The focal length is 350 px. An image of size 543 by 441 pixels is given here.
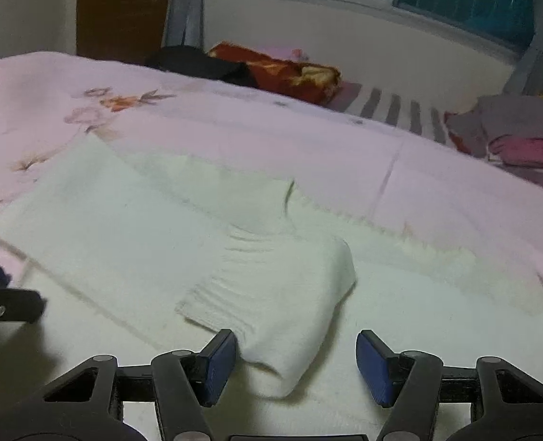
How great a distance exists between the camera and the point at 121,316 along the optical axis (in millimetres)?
167

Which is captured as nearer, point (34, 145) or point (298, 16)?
point (34, 145)

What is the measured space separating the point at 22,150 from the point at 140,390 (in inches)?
12.63

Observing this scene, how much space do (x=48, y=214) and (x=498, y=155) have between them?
1257 millimetres

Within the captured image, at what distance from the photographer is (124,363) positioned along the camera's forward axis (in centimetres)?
14.6

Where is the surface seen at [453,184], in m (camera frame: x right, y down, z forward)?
(0.195, -0.042, 0.342)

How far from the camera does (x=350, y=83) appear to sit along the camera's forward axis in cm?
162.1

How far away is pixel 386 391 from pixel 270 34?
1888 millimetres

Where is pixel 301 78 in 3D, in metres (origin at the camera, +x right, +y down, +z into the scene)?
(0.097, -0.490, 1.138)

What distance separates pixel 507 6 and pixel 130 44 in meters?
2.10

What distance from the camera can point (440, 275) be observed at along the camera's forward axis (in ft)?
0.74

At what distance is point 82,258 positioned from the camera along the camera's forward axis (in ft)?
0.63

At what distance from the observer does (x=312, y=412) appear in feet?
0.46

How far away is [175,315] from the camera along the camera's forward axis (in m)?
0.17

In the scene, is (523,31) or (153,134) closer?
(153,134)

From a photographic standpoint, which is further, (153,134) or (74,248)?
(153,134)

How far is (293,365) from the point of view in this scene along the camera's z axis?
0.489ft
